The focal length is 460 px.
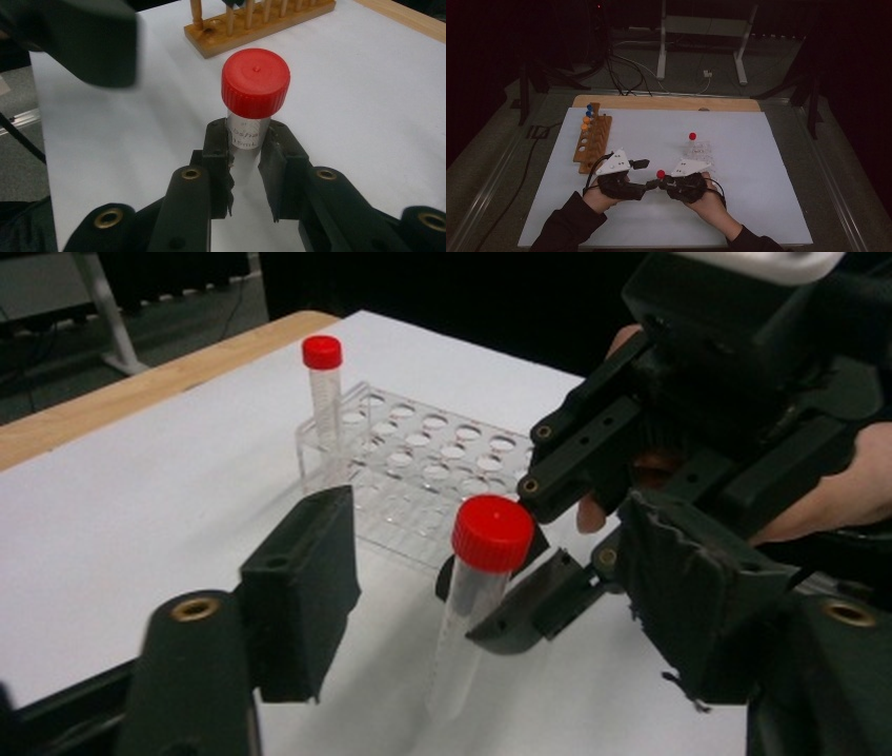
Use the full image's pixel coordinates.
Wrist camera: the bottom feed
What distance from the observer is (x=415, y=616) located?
27.2cm

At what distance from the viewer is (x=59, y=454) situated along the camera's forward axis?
347mm

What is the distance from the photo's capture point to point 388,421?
0.981 ft

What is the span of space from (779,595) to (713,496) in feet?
0.239

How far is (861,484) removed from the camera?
6.22 inches

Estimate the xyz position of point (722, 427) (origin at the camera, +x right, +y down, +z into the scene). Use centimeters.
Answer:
(8.2, -2.3, 13.5)

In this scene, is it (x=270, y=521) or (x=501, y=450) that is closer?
(x=501, y=450)

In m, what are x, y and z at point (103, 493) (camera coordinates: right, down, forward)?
(-0.243, -0.009, 0.322)

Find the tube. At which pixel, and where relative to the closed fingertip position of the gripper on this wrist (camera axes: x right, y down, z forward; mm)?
(464,630), offset (-4, 32, 28)

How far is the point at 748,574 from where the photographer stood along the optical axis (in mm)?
64

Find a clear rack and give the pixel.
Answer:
[431,467]

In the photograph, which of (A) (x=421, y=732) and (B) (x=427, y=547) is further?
(B) (x=427, y=547)

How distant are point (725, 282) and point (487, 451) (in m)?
0.175

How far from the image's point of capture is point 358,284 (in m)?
1.366

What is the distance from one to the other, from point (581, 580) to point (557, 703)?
0.138 m

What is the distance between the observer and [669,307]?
129mm

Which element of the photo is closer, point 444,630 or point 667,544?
point 667,544

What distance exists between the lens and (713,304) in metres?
0.119

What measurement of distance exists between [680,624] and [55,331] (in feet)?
7.832
